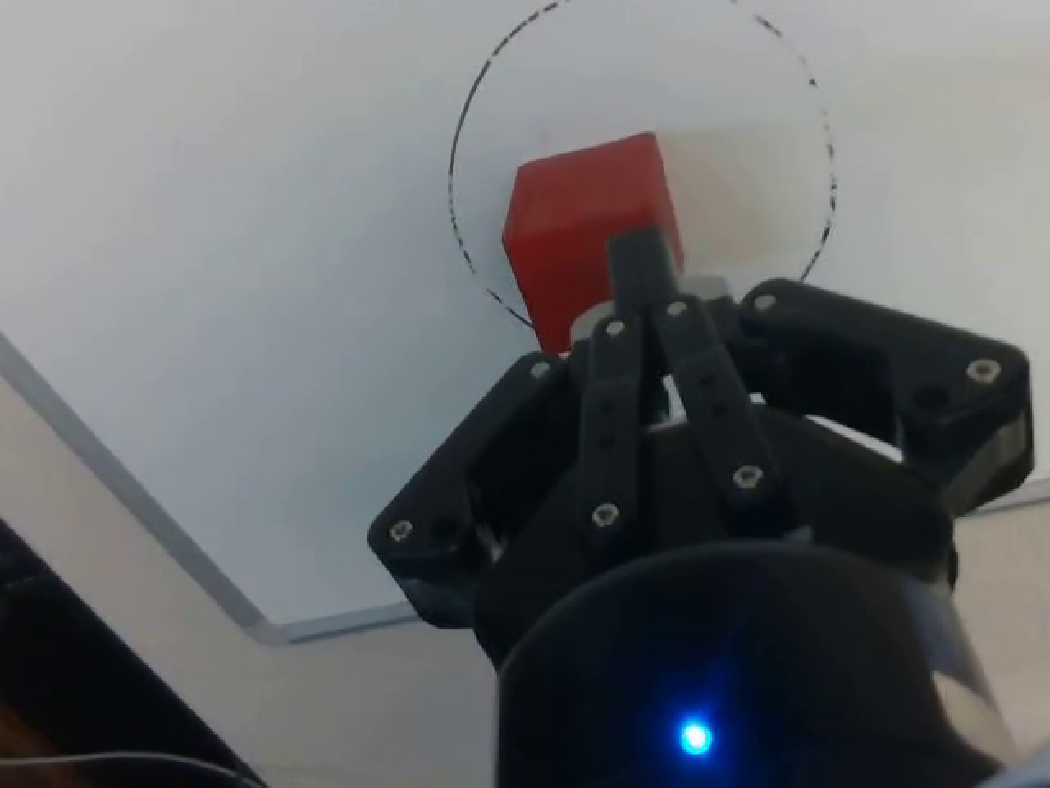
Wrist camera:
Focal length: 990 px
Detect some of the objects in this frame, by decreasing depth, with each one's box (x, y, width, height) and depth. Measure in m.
whiteboard: [0, 0, 1050, 640]; 0.391 m
red cube: [504, 133, 180, 218]; 0.307 m

